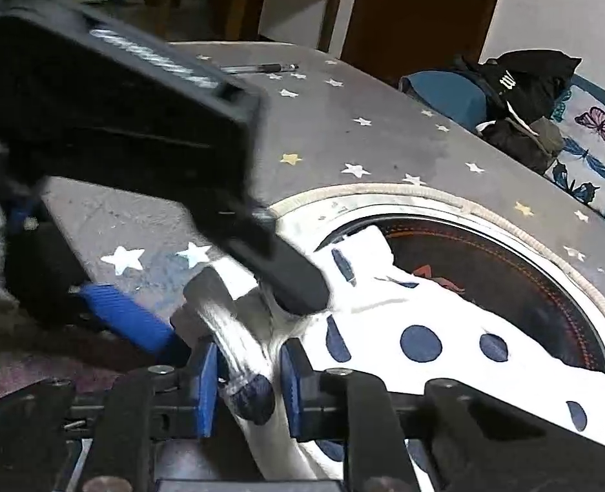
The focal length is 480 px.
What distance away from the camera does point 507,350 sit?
0.724ft

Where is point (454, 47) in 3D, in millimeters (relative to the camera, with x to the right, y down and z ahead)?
(826, -1031, 2304)

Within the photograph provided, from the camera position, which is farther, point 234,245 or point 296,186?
point 296,186

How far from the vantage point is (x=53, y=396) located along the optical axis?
0.252 feet

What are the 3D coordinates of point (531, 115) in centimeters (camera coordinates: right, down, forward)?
(83.7, -45.9, 155.5)

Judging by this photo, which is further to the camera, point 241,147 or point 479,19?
point 479,19

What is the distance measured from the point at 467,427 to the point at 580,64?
226.6 cm

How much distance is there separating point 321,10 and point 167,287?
2.95 metres

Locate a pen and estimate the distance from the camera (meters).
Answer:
(261, 68), 0.650 meters

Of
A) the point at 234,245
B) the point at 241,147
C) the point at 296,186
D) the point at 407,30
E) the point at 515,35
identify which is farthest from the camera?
the point at 407,30

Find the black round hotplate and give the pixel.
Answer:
(506,276)

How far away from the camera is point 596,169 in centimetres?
154.5

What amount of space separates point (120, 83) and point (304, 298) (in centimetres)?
9.4

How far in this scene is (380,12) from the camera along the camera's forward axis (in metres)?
2.61

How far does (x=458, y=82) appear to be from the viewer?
153.3 cm

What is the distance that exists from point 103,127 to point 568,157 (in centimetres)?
183.9

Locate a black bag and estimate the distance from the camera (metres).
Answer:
(518, 89), 1.554 metres

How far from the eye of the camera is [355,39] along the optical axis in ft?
8.87

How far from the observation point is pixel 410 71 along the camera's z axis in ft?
8.37

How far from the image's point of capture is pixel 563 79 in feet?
5.56
